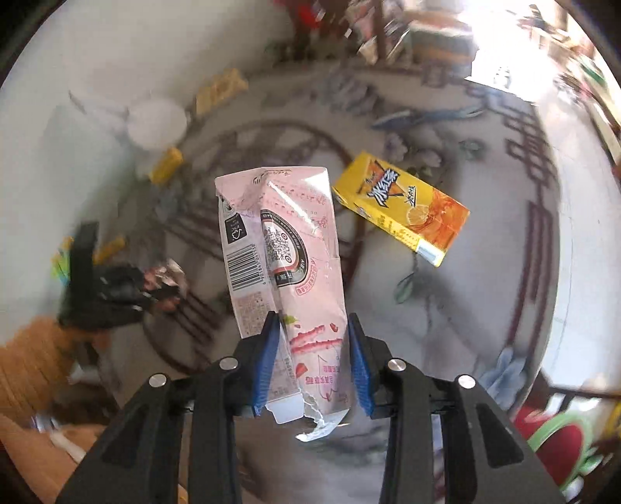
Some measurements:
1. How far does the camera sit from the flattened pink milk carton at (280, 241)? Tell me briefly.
Along the camera's viewing axis, the flattened pink milk carton at (280, 241) is 4.3 inches out.
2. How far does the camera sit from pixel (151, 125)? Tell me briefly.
Along the camera's viewing axis, pixel (151, 125) is 16.1 inches out.
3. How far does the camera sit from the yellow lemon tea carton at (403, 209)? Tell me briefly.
Along the camera's viewing axis, the yellow lemon tea carton at (403, 209) is 8.0 inches out.
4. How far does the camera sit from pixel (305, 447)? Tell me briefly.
Along the camera's viewing axis, pixel (305, 447) is 7.4 inches out.
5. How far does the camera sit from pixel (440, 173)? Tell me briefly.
Along the camera's viewing axis, pixel (440, 173) is 9.5 inches out.
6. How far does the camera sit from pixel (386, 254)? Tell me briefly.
Along the camera's viewing axis, pixel (386, 254) is 9.1 inches out.
